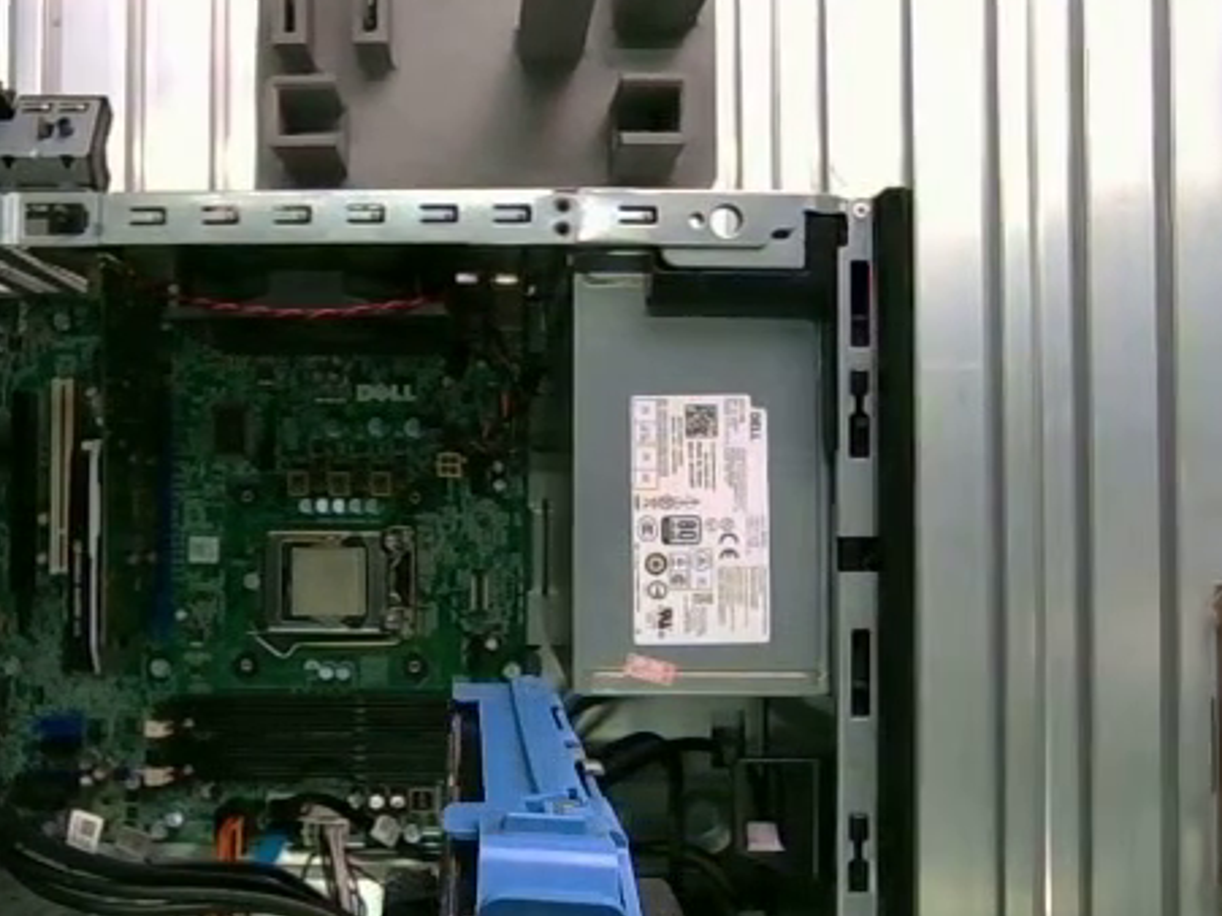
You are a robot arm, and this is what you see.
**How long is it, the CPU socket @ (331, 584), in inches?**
Looks like 2.6 in.

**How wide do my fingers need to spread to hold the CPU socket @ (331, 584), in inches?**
I'd estimate 1.8 in.

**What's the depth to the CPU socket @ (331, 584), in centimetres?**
Maybe 47.0 cm.

